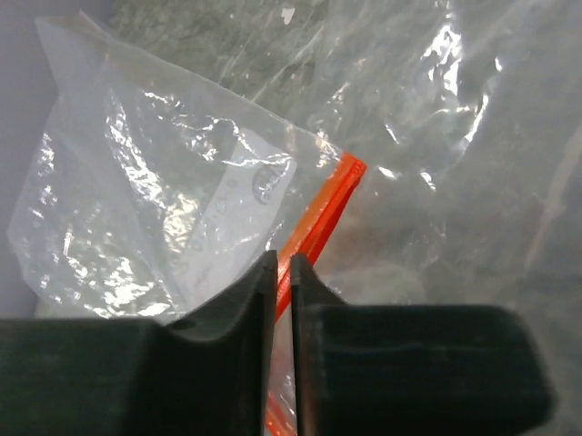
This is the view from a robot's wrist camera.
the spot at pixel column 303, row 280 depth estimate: 10.7 centimeters.
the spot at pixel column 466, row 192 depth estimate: 15.3 centimeters.
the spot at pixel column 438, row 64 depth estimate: 16.7 centimeters.
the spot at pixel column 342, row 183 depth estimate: 15.7 centimeters.
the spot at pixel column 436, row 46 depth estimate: 16.9 centimeters.
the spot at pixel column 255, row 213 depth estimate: 23.2 centimeters.
